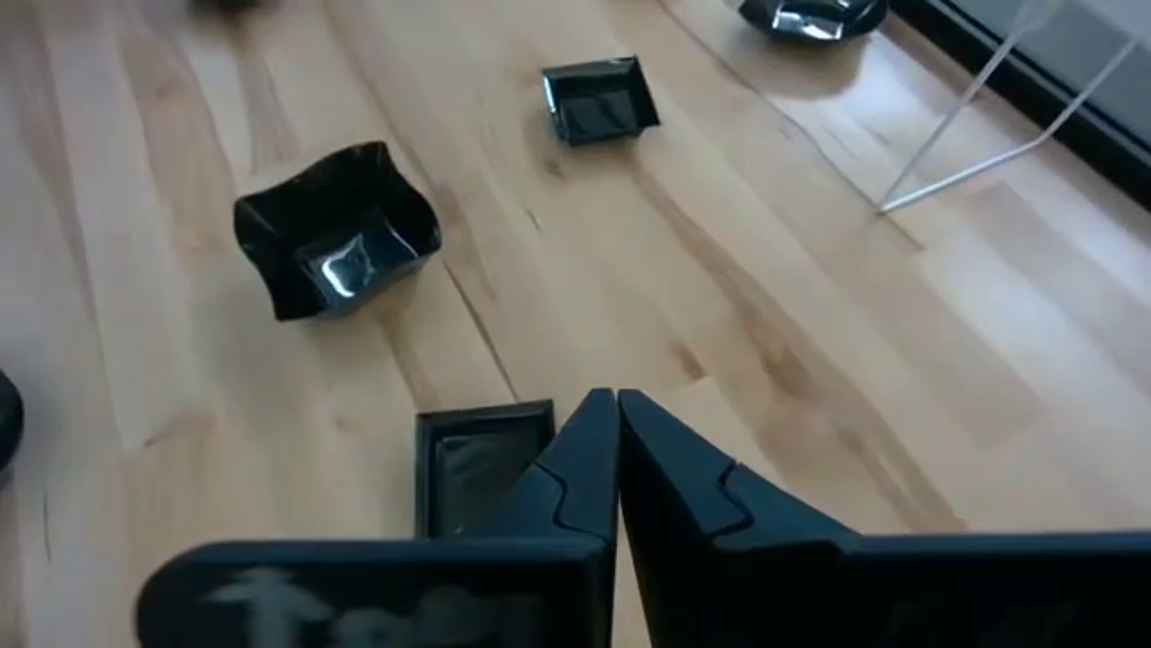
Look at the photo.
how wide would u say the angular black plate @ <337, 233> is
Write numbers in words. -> eighty-five millimetres
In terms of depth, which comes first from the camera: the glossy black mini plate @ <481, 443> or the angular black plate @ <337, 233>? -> the glossy black mini plate
